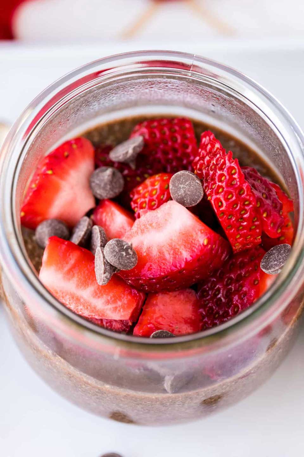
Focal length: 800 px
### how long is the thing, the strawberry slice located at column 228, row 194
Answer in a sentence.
It measures roughly 28mm.

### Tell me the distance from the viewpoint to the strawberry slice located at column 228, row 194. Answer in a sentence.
Its depth is about 180mm.

